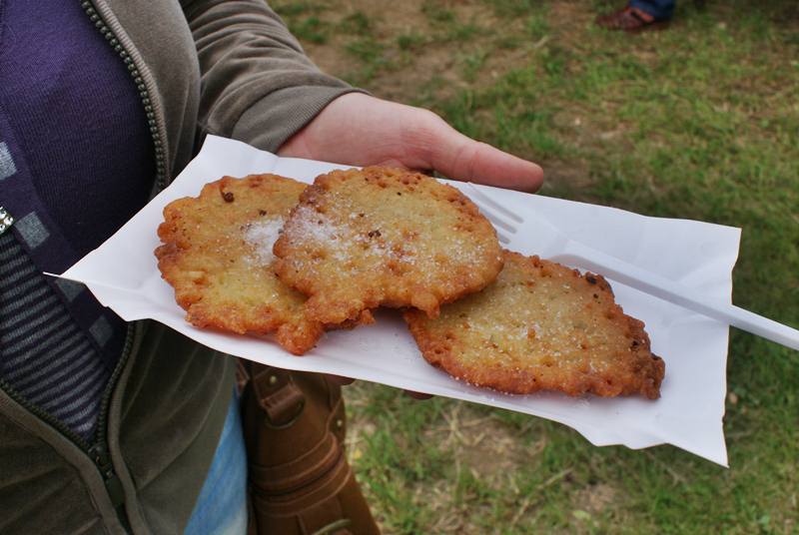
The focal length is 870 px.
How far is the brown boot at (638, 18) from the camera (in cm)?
330.0
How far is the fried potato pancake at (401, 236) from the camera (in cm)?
39.5
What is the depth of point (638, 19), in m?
3.25
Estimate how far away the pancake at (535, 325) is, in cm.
37.0
